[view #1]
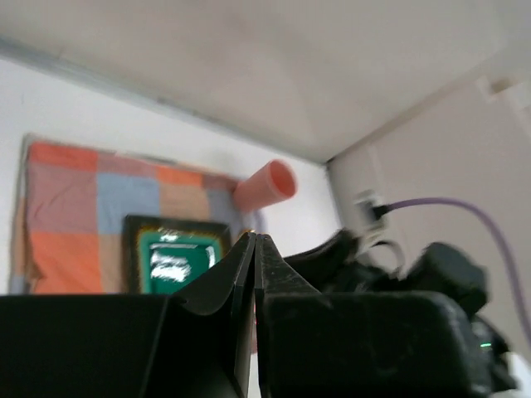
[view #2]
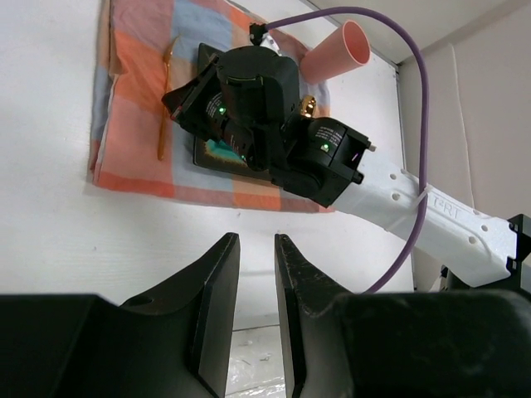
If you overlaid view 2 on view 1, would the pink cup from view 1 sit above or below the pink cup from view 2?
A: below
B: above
A
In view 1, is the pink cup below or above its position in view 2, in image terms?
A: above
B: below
B
